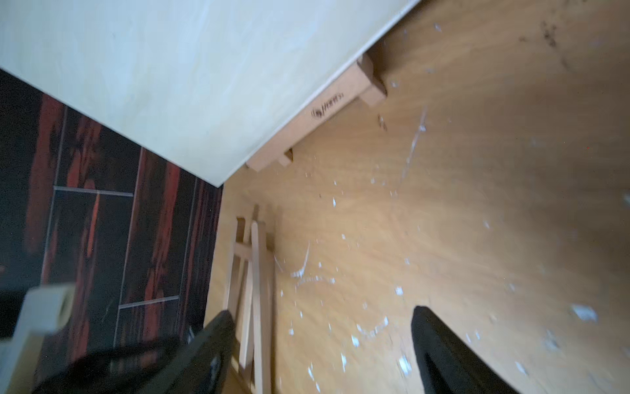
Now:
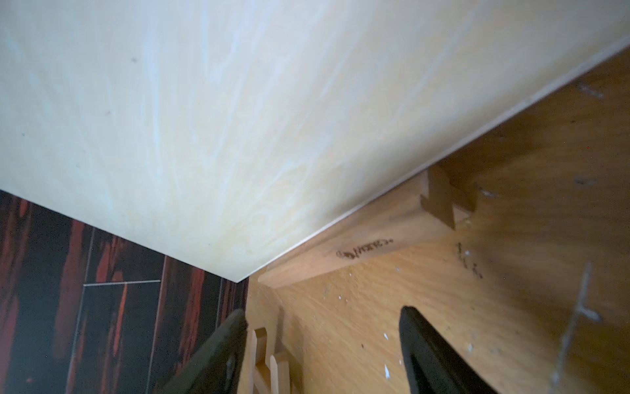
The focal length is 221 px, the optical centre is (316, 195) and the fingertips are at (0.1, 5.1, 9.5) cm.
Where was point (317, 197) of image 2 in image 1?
[303, 75]
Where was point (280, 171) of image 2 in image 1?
[283, 50]
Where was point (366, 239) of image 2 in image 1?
[329, 95]
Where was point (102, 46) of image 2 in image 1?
out of view
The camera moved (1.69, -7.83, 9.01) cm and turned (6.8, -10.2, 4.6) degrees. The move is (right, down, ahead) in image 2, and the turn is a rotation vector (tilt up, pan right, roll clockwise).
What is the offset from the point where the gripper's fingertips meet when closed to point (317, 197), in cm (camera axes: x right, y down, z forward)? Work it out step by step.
Match in image 1: (303, 75)
Lens distortion: small, but non-square pixels can throw off triangulation
Estimated depth ≈ 12.6 cm
Right of the camera = (x - centre x) × depth / focal length = (317 - 316) × 12.6 / 221 = 0.1 cm
Down from the camera = (y - centre y) × depth / focal length = (197 - 195) × 12.6 / 221 = 0.1 cm
Offset = (right, down, depth) - fingertips = (0.1, 0.1, 12.6) - (0.1, 5.1, 9.5) = (0.0, -5.0, 3.1) cm
Would closing now pinch that exact spot? no
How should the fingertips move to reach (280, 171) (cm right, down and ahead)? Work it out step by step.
Match in image 1: (283, 50)
Lens distortion: small, but non-square pixels can throw off triangulation
Estimated depth ≈ 11.5 cm
Right of the camera = (x - centre x) × depth / focal length = (280 - 316) × 11.5 / 221 = -1.9 cm
Down from the camera = (y - centre y) × depth / focal length = (171 - 195) × 11.5 / 221 = -1.2 cm
Offset = (right, down, depth) - fingertips = (-1.9, -1.2, 11.5) - (0.1, 5.1, 9.5) = (-2.0, -6.3, 2.0) cm
Would closing now pinch that exact spot? no
